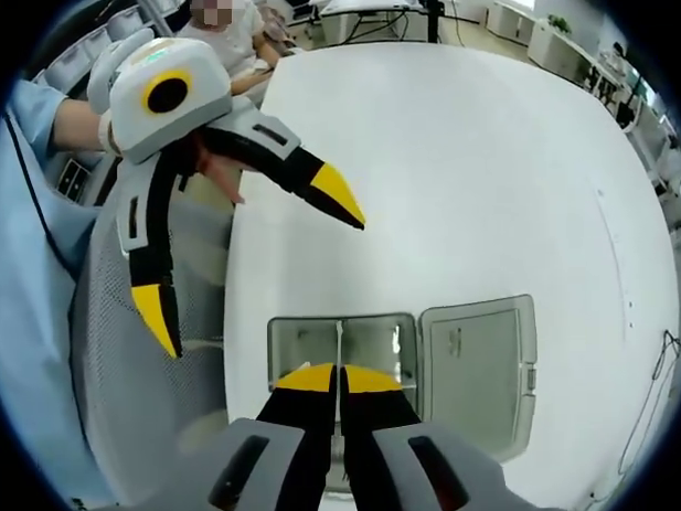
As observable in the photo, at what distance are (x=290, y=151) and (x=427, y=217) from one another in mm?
157

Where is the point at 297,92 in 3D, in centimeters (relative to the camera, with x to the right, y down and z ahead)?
(-7.8, -30.2, 34.9)

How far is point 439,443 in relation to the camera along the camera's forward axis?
4.4cm

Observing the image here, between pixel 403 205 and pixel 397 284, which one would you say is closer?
pixel 397 284

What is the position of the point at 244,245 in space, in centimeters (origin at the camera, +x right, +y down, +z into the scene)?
(-11.2, -1.2, 25.6)

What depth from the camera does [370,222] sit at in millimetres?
239

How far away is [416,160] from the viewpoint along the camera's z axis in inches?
10.07

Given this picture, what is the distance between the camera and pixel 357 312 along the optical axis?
8.33 inches

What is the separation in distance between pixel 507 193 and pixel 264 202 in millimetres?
299

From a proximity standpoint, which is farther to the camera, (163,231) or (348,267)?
(348,267)

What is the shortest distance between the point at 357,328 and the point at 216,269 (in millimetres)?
183

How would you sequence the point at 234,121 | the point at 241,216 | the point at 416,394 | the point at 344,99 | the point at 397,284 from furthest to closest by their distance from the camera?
1. the point at 344,99
2. the point at 241,216
3. the point at 397,284
4. the point at 416,394
5. the point at 234,121

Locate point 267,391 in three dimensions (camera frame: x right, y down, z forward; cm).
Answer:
(-7.4, 13.7, 19.9)

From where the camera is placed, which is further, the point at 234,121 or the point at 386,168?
the point at 386,168

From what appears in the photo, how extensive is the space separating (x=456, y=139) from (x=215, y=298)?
375 millimetres

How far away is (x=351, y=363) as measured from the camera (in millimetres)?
196

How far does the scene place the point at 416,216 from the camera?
9.16 inches

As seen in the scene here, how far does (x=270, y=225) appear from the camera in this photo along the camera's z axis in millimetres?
258

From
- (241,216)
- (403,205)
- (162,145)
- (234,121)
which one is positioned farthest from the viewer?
(241,216)

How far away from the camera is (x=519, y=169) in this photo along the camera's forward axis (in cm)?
23.1

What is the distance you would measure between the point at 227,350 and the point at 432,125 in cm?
38.5

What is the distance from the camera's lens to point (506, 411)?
13.4cm

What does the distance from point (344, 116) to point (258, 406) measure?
0.389 metres
